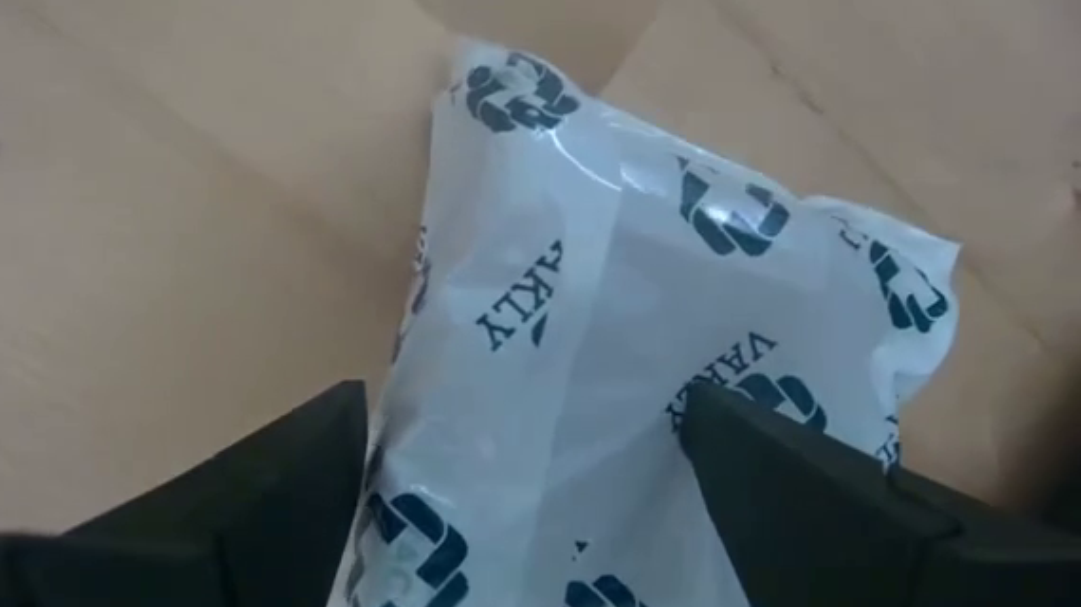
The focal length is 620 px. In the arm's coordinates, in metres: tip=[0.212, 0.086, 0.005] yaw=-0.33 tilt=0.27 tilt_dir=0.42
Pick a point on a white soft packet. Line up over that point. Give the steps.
White soft packet: at (664, 340)
Going straight down, the gripper lands at: (533, 407)
Error right in the image: about 0.016 m
Error up in the image: about 0.014 m
Image right, in the arm's axes = (cos(yaw), sin(yaw)) = (cos(-0.33), sin(-0.33)) = (0.946, -0.324)
Image up, in the arm's axes = (-sin(yaw), cos(yaw)) = (0.324, 0.946)
Move = error right * image right + error up * image up = 0.016 * (0.946, -0.324) + 0.014 * (0.324, 0.946) = (0.020, 0.008) m
Target = tip + move = (0.212, 0.086) + (0.020, 0.008) = (0.232, 0.094) m
Distance to move = sqrt(0.020^2 + 0.008^2) = 0.022 m
Already lined up (within 0.02 m)? 0.022 >= 0.02, so no
